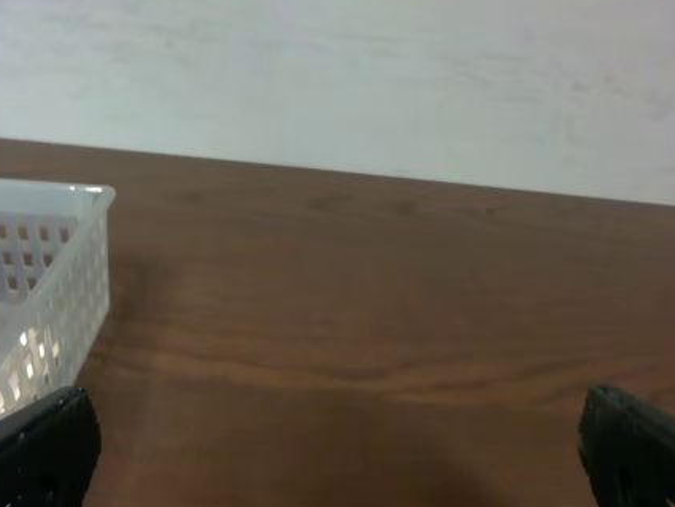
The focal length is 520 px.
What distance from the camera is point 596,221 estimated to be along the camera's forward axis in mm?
580

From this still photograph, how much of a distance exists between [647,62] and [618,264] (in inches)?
9.05

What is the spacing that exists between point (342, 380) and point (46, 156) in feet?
1.465

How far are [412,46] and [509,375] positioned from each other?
35.7 centimetres

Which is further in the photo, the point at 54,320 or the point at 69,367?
the point at 69,367

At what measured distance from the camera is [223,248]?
45.0cm

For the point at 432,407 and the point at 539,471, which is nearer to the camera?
the point at 539,471

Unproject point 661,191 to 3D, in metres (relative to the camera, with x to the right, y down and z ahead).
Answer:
(0.397, -0.076, 0.632)

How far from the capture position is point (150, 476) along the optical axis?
0.264 metres

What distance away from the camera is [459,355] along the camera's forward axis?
1.214 feet

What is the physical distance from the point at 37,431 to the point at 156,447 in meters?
0.221

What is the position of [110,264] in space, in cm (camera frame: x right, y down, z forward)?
(-18.4, 0.9, 41.3)

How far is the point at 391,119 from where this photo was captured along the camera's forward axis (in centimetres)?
58.5

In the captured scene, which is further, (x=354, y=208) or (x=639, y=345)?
(x=354, y=208)

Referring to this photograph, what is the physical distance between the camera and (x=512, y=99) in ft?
1.877

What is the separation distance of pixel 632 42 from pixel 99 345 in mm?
587

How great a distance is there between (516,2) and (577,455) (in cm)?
43.4

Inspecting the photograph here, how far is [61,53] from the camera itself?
54.3 centimetres

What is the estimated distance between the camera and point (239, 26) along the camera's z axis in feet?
1.737

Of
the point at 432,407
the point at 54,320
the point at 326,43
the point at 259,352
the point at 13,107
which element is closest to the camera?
the point at 54,320

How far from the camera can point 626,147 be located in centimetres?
60.2

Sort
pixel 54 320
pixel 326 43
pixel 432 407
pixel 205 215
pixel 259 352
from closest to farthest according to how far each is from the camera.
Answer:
pixel 54 320 < pixel 432 407 < pixel 259 352 < pixel 205 215 < pixel 326 43

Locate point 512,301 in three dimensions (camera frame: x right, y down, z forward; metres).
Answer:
(0.145, 0.039, 0.433)
